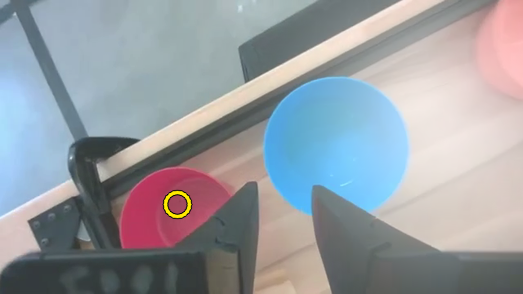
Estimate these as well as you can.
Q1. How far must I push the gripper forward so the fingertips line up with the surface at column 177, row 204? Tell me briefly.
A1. About 0.149 meters along the axis.

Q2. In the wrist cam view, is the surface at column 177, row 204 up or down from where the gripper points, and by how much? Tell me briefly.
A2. Around 0.096 meters down, I think.

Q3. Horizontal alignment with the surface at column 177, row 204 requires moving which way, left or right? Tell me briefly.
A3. Left.

